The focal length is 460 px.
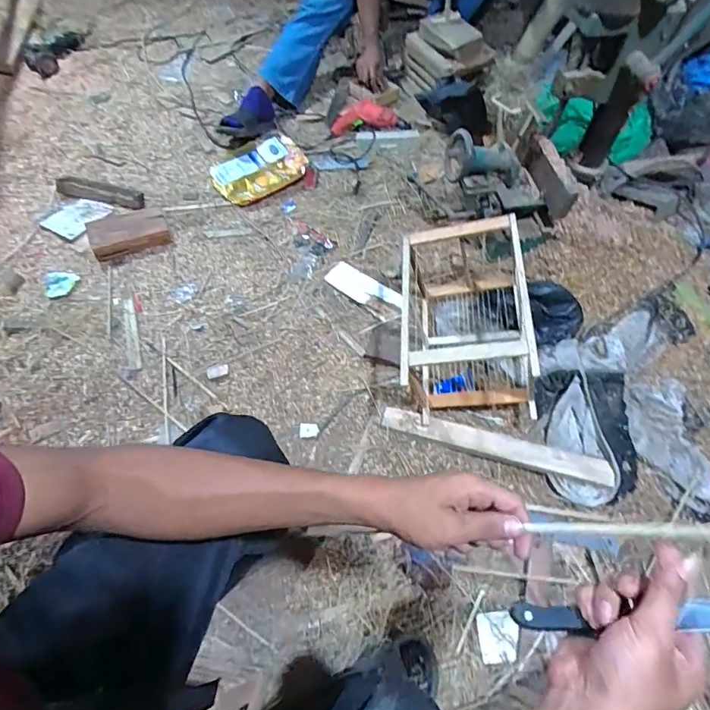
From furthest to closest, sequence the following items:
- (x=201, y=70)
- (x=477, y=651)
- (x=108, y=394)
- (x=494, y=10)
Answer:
(x=494, y=10) → (x=201, y=70) → (x=108, y=394) → (x=477, y=651)

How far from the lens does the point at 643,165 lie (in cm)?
122.6

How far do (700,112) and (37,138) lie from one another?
1.978 m

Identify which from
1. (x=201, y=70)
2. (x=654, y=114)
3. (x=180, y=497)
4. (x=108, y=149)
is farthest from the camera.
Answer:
(x=201, y=70)

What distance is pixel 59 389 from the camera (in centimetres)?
98.6

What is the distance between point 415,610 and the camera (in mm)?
848

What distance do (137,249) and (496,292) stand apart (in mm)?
923

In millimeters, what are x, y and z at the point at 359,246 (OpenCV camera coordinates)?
(14, -308, 1262)

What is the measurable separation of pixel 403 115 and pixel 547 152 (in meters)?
0.723

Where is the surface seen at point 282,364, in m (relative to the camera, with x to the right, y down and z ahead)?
(-0.170, 0.018, 1.081)

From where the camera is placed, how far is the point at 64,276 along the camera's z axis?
1.137m

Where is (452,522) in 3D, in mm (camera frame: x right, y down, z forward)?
(78, 131, 374)

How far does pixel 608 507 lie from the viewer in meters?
0.907

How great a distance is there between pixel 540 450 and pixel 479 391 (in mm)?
168

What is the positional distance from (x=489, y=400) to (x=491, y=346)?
21.0cm

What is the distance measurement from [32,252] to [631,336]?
1.466 metres

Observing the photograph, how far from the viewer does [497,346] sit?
766 millimetres

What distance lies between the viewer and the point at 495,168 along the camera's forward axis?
3.480 feet

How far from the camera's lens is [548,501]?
36.71 inches

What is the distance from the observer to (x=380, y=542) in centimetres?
91.9

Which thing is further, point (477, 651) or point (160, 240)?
point (160, 240)

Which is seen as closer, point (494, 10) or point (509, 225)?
point (509, 225)

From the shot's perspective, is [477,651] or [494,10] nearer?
[477,651]
